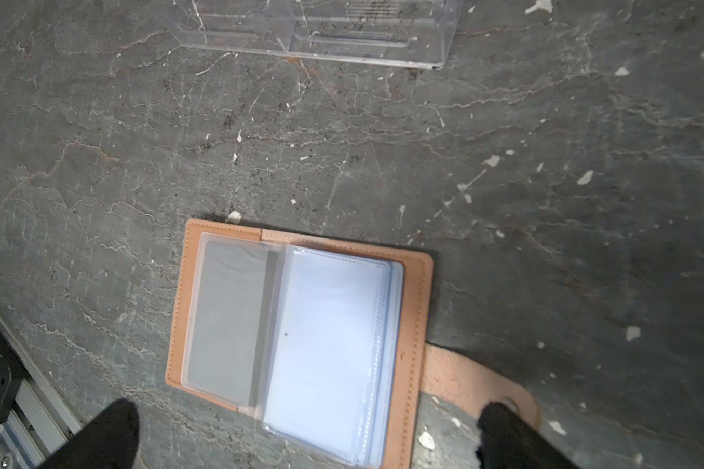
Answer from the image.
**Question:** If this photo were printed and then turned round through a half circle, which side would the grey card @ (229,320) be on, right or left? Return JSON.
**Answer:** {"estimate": "right"}

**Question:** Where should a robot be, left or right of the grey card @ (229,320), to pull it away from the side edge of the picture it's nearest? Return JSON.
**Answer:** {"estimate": "right"}

